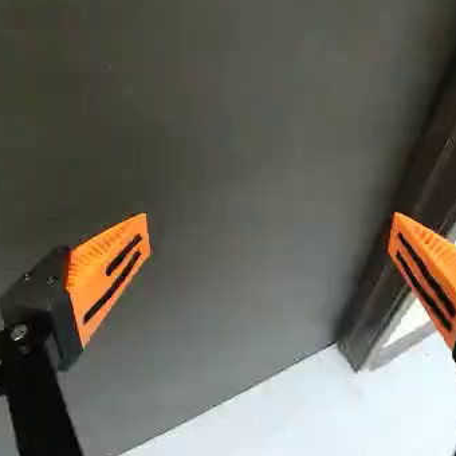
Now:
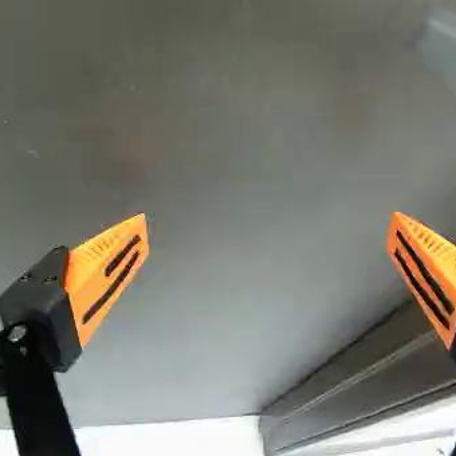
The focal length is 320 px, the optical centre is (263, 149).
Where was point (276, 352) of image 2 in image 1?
[332, 249]
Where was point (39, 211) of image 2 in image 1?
[138, 146]
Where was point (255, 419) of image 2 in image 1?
[334, 345]
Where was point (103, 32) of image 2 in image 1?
out of view
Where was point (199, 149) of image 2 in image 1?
[237, 50]
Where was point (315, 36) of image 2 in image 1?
out of view
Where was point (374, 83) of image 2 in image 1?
out of view
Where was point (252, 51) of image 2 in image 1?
out of view
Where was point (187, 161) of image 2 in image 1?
[231, 64]
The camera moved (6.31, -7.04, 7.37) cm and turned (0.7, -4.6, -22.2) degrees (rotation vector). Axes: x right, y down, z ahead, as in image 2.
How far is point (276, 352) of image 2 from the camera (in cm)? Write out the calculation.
Match in image 1: (332, 249)
Lens distortion: small
With the camera's turn undone = (332, 249) rotated by (-0.7, 4.6, 22.2) degrees = (314, 279)
Disparity in y = 279 − 352 = -73 px
Pixels from centre = 279 − 149 = 130 px
Depth = (focal length × move down − pixels from centre × move ahead) / disparity = (320 × (-7.04) − 130 × 7.37) / (-73) = (-2252.8 − 958.1) / (-73) = -3210.9 / (-73) = 44.0 cm
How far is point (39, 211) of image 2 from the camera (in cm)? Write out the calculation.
Match in image 1: (138, 146)
Lens distortion: small
With the camera's turn undone = (138, 146) rotated by (-0.7, 4.6, 22.2) degrees = (176, 109)
Disparity in x = 176 − 39 = 137 px
Pixels from centre = 176 − 263 = -87 px
Depth = (focal length × move right − pixels from centre × move ahead) / disparity = (320 × 6.31 − (-87) × 7.37) / 137 = (2019.2 − (-641.19)) / 137 = 2660.39 / 137 = 19.4 cm
